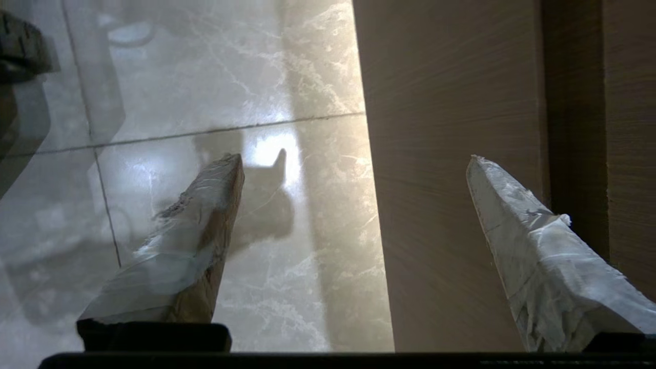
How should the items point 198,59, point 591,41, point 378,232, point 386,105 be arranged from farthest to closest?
1. point 378,232
2. point 198,59
3. point 386,105
4. point 591,41

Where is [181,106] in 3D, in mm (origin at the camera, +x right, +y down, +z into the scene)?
(-250, -133, 551)

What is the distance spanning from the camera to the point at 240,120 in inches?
22.57

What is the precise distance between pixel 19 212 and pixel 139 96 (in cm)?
26.2

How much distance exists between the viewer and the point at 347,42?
60.1cm

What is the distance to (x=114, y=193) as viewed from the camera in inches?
21.34

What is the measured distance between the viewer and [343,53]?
601 millimetres

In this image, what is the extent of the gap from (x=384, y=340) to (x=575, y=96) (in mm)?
634

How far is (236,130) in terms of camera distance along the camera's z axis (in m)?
0.573

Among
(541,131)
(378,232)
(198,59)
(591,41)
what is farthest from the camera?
(378,232)

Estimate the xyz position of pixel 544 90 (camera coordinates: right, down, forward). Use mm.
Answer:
(108, -49, 168)

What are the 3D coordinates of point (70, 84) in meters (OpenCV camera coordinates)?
(-0.409, -0.160, 0.514)

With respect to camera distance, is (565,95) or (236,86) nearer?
(565,95)

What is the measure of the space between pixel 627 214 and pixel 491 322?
0.132 metres

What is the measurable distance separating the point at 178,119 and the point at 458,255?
48.8 centimetres

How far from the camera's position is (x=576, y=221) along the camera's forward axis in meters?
0.164

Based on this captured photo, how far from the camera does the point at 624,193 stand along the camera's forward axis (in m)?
0.136

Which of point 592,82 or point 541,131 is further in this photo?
point 541,131

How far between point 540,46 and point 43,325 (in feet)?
2.472

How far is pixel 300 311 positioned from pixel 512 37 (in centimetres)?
57.4

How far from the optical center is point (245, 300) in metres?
0.604

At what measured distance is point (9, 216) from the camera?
0.515 meters

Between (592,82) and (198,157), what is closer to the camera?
(592,82)
